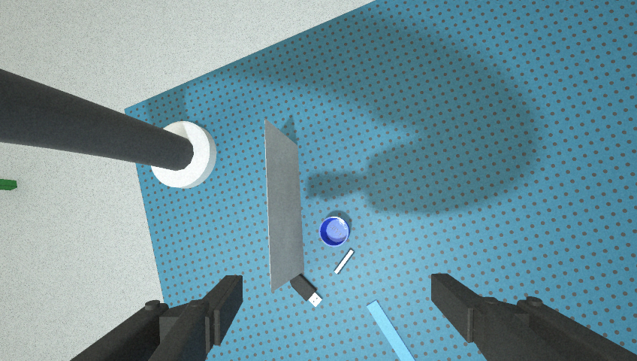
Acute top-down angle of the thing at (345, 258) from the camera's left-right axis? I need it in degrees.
53
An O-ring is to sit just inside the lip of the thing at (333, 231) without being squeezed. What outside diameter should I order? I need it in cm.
3
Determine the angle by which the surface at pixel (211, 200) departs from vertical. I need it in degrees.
90
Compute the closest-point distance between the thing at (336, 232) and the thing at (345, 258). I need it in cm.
1
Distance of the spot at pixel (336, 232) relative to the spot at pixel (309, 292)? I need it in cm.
8
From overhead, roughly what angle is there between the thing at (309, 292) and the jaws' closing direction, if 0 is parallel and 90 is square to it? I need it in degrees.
43
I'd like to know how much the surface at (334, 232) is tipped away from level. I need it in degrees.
0
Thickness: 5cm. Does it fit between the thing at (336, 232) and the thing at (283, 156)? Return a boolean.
False
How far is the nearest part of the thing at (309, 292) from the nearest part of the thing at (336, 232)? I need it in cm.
5
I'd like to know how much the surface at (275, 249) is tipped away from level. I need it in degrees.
90
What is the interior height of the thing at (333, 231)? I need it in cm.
3
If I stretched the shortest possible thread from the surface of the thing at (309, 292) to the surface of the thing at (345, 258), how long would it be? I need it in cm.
3
